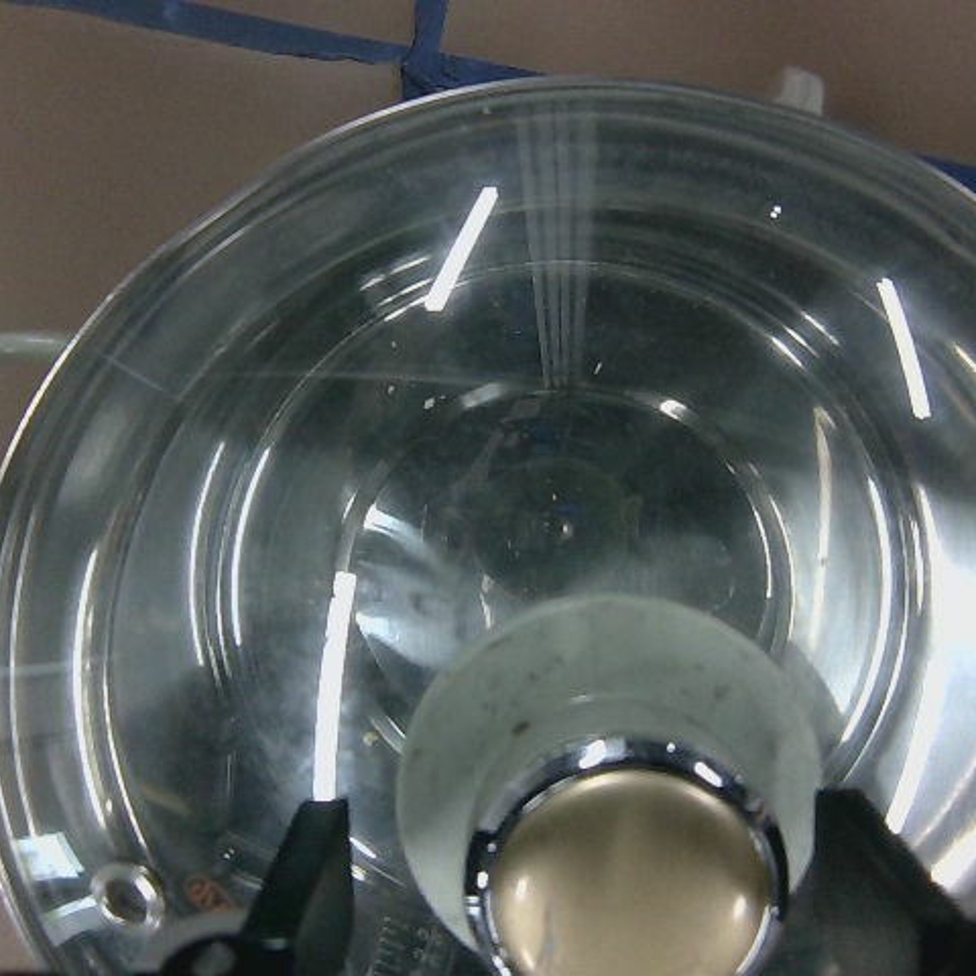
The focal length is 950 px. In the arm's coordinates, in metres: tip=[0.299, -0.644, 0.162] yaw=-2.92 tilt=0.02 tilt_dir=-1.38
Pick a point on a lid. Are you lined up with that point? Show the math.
Lid: pixel (263, 499)
Spot straight below the gripper: (578, 828)
Offset right in the image: about -0.076 m
Offset up in the image: about 0.048 m
Image right, in the arm's axes = (cos(yaw), sin(yaw)) = (cos(-2.92), sin(-2.92)) = (-0.976, -0.220)
Image up, in the arm's axes = (-sin(yaw), cos(yaw)) = (0.220, -0.976)
Move = offset right * image right + offset up * image up = -0.076 * (-0.976, -0.220) + 0.048 * (0.220, -0.976) = (0.085, -0.030) m
New position = tip + move = (0.299, -0.644) + (0.085, -0.030) = (0.384, -0.674) m
Distance to move = sqrt(0.085^2 + (-0.030)^2) = 0.090 m
Lined up (within 0.02 m)? 0.090 >= 0.02, so no
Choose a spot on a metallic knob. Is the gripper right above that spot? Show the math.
Metallic knob: pixel (633, 873)
Spot straight below the gripper: (578, 828)
Offset right in the image: about 0.005 m
Offset up in the image: about 0.010 m, ignoring height (the point only appears below the landing spot because of the viewpoint)
Image right, in the arm's axes = (cos(yaw), sin(yaw)) = (cos(-2.92), sin(-2.92)) = (-0.976, -0.220)
Image up, in the arm's axes = (-sin(yaw), cos(yaw)) = (0.220, -0.976)
Move = offset right * image right + offset up * image up = 0.005 * (-0.976, -0.220) + 0.010 * (0.220, -0.976) = (-0.003, -0.011) m
New position = tip + move = (0.299, -0.644) + (-0.003, -0.011) = (0.296, -0.655) m
Distance to move = sqrt((-0.003)^2 + (-0.011)^2) = 0.011 m
Lined up (within 0.02 m)? 0.011 < 0.02, so yes
